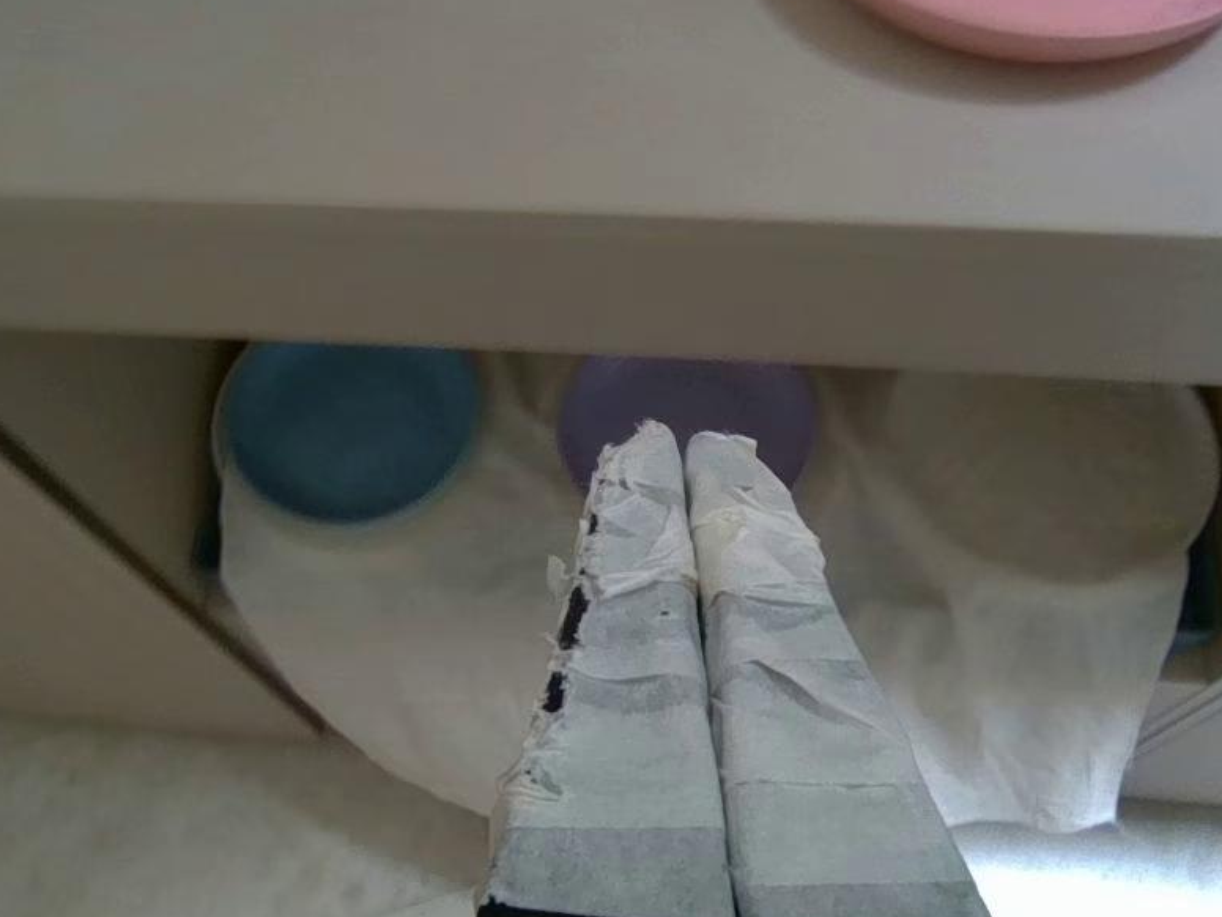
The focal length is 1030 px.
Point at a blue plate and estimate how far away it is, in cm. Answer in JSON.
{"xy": [351, 429], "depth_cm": 82.5}
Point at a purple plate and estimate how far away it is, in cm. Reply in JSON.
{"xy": [690, 405], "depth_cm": 82.9}
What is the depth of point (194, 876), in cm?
116.1
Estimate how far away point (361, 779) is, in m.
1.191
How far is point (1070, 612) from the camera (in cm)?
75.8
